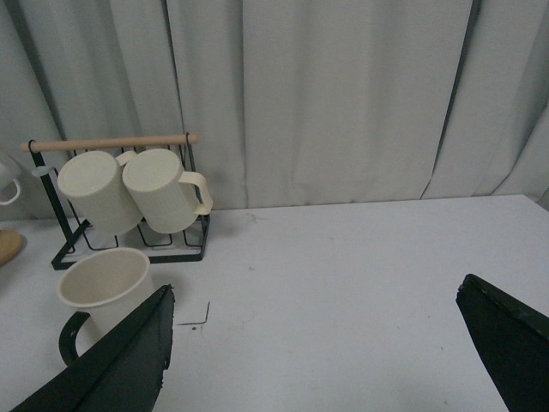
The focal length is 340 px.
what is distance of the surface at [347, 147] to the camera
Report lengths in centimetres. About 57.7 cm.
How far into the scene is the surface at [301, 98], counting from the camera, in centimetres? About 52.0 cm.
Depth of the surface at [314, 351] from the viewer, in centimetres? About 38.1 cm.
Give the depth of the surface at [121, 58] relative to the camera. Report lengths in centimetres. About 48.3 cm.
